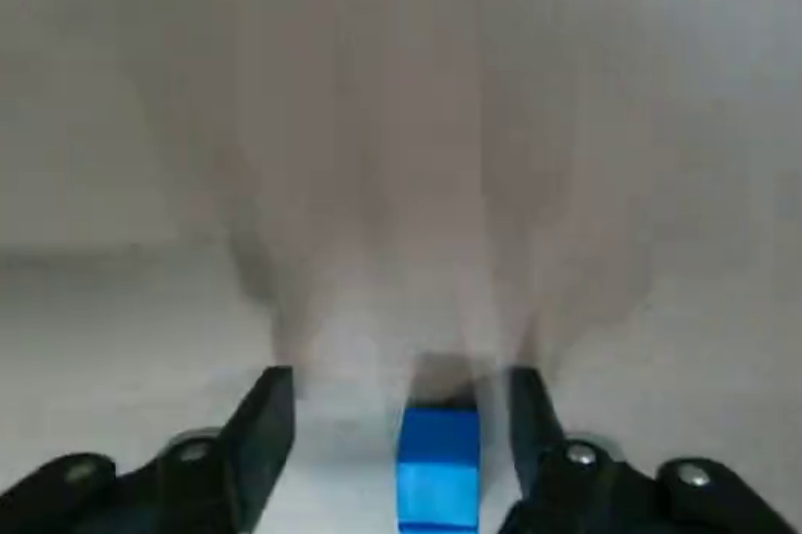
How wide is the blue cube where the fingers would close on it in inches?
0.7
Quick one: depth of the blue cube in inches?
5.4
